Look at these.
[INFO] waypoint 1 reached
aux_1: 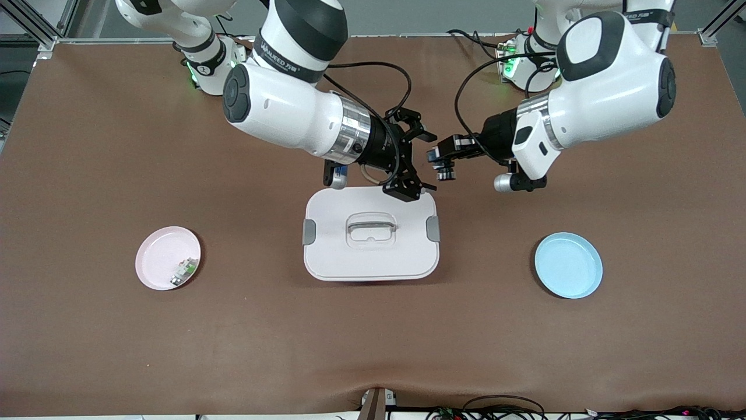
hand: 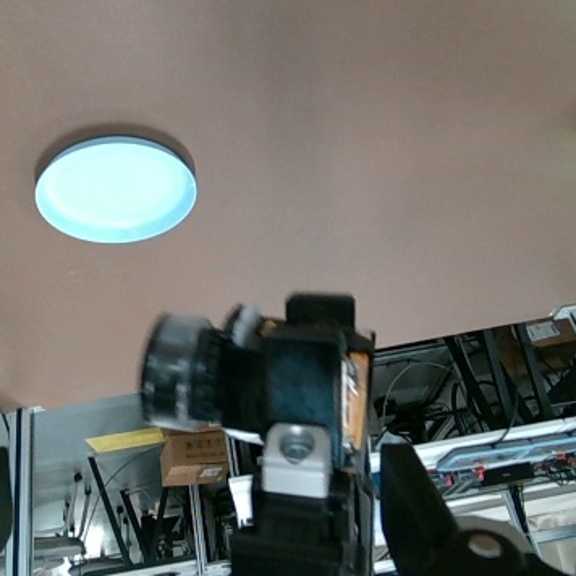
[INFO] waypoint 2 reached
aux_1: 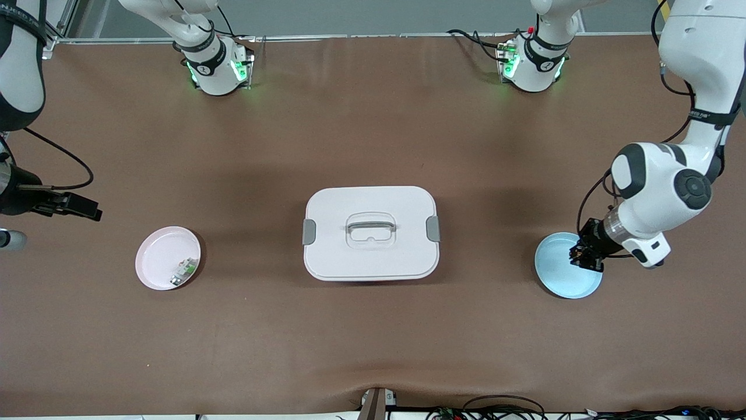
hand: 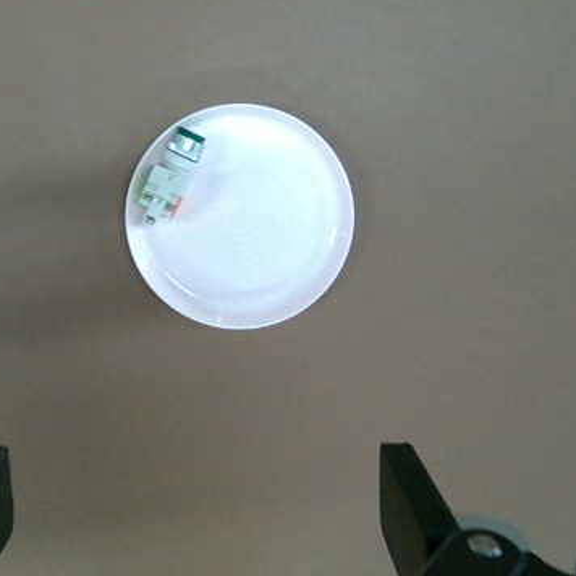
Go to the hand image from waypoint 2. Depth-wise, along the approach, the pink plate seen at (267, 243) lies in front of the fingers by fourteen inches.
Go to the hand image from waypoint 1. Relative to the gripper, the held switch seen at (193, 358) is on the left.
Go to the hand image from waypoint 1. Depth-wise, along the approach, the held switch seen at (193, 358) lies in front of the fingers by seven inches.
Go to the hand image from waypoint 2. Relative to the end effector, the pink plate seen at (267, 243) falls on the right.
